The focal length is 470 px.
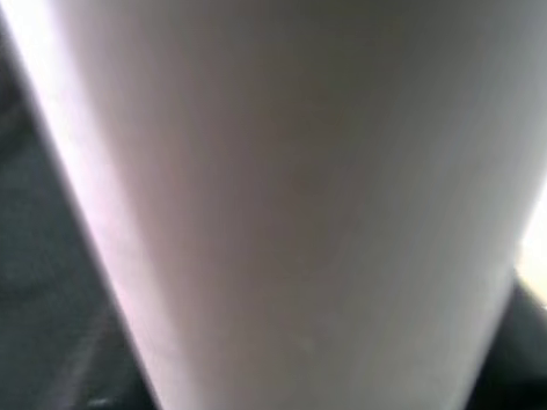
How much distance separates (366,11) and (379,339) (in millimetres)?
37

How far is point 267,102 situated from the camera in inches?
1.61

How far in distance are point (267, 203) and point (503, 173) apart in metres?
0.025

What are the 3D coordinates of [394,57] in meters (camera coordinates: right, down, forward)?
(0.010, -0.012, 0.040)

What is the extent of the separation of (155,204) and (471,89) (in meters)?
0.032

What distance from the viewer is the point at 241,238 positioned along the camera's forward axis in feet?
0.159

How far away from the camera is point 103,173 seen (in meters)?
0.050

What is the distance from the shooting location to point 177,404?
60mm

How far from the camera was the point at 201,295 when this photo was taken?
5.4 centimetres

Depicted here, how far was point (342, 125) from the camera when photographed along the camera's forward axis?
4.2 centimetres

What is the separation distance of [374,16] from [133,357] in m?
0.049

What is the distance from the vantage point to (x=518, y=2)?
4.0 cm

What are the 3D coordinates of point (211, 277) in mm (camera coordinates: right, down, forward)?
(-7, 8, 52)

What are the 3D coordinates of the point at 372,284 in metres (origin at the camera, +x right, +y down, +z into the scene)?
(0.011, 0.009, 0.052)

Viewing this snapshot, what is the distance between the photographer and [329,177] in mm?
44

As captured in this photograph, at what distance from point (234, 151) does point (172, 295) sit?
0.022m

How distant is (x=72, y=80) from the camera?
4.5cm
